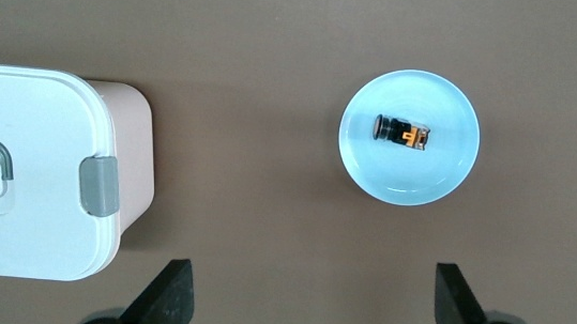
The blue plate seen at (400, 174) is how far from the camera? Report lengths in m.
Around 0.566 m.

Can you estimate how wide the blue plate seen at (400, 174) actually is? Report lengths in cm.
About 18.3 cm.

